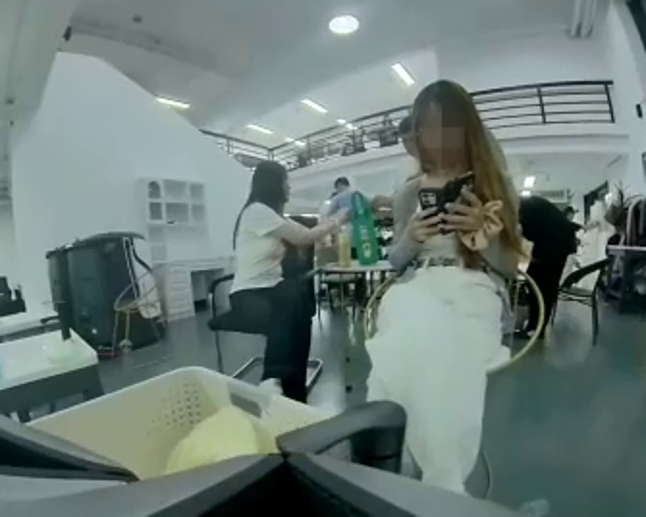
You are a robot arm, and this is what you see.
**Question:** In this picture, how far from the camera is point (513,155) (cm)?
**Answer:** 476 cm

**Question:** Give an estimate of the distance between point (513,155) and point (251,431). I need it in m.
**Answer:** 6.04 m

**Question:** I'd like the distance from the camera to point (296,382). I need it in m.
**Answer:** 1.20 m

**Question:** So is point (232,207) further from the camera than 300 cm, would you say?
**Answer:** yes

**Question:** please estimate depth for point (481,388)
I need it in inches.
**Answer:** 20 in

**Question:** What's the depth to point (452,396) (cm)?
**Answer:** 47 cm

